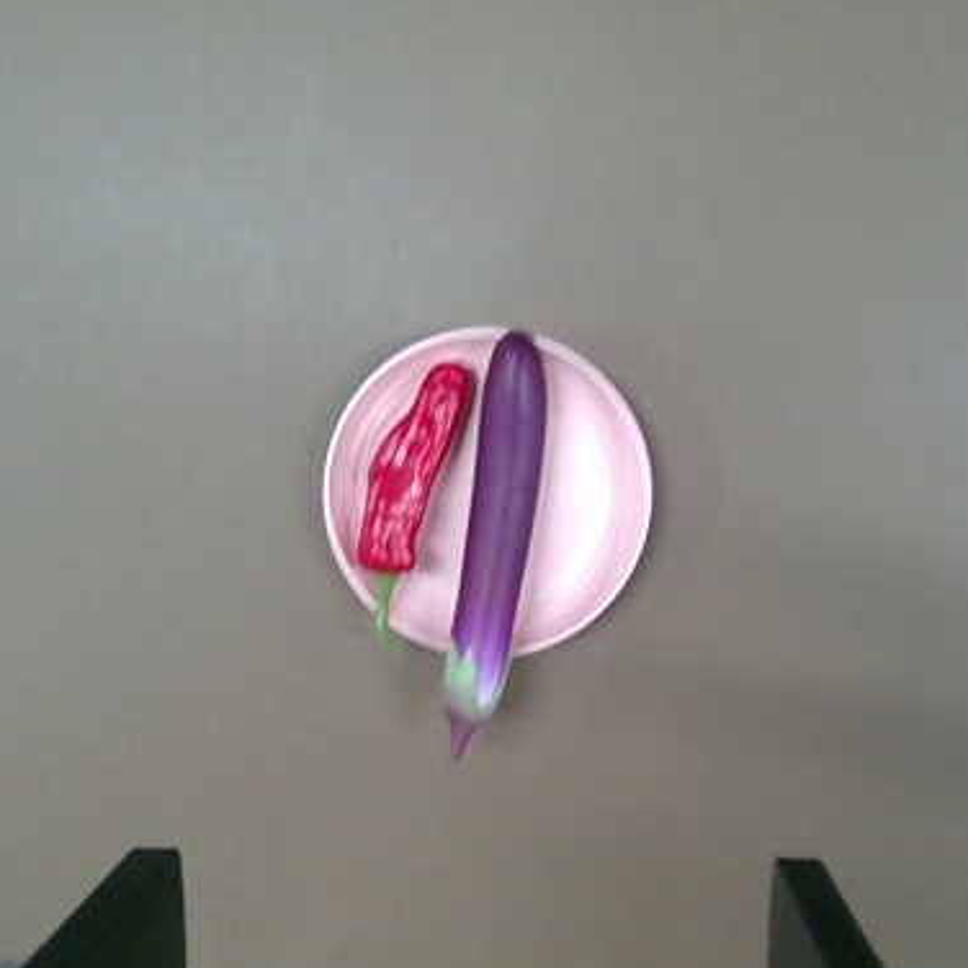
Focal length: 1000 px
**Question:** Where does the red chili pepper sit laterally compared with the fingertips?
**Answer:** Left: 2.5 inches.

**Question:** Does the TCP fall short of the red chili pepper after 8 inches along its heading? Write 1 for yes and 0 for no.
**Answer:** 1

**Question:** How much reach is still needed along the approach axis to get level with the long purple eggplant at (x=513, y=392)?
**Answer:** 16.3 inches.

